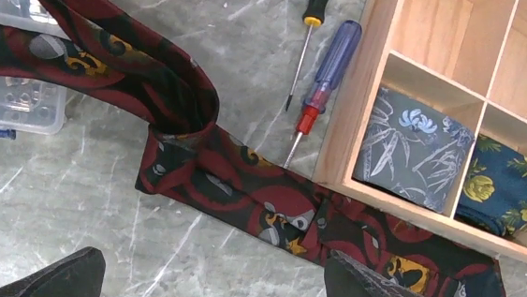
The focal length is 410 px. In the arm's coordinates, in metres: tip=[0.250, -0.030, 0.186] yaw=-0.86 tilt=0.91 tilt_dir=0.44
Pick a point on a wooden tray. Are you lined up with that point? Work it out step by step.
Wooden tray: pixel (503, 41)
Going straight down, the gripper lands at: (147, 224)
Error right in the picture ≈ 0.294 m
Error up in the picture ≈ 0.160 m
Picture right, in the arm's axes = (cos(yaw), sin(yaw)) = (cos(-0.86), sin(-0.86)) = (0.652, -0.758)
Picture up, in the arm's axes = (-sin(yaw), cos(yaw)) = (0.758, 0.652)
Move = error right * picture right + error up * picture up = 0.294 * (0.652, -0.758) + 0.160 * (0.758, 0.652) = (0.313, -0.119) m
Goal = tip + move = (0.250, -0.030) + (0.313, -0.119) = (0.563, -0.149) m
Length of the move = sqrt(0.313^2 + (-0.119)^2) = 0.335 m
Lined up (within 0.02 m)? 0.335 >= 0.02, so no
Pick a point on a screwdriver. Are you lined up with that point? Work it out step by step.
Screwdriver: pixel (338, 56)
Going straight down, the gripper lands at: (147, 224)
Error right in the picture ≈ 0.154 m
Error up in the picture ≈ 0.141 m
Picture right, in the arm's axes = (cos(yaw), sin(yaw)) = (cos(-0.86), sin(-0.86)) = (0.652, -0.758)
Picture up, in the arm's axes = (-sin(yaw), cos(yaw)) = (0.758, 0.652)
Move = error right * picture right + error up * picture up = 0.154 * (0.652, -0.758) + 0.141 * (0.758, 0.652) = (0.207, -0.025) m
Goal = tip + move = (0.250, -0.030) + (0.207, -0.025) = (0.457, -0.055) m
Length of the move = sqrt(0.207^2 + (-0.025)^2) = 0.209 m
Lined up (within 0.02 m)? 0.209 >= 0.02, so no
